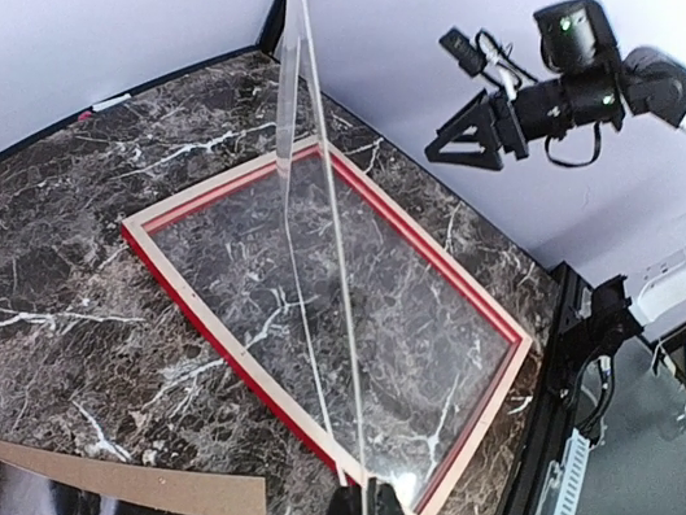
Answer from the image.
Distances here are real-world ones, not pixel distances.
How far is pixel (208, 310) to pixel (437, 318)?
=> 29.2 centimetres
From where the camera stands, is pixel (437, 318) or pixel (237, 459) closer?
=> pixel (237, 459)
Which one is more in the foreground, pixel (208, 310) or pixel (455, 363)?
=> pixel (208, 310)
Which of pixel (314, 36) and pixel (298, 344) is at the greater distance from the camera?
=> pixel (314, 36)
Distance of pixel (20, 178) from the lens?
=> 41.5 centimetres
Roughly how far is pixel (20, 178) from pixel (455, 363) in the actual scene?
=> 57.0 centimetres
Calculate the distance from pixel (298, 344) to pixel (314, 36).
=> 61.2 centimetres
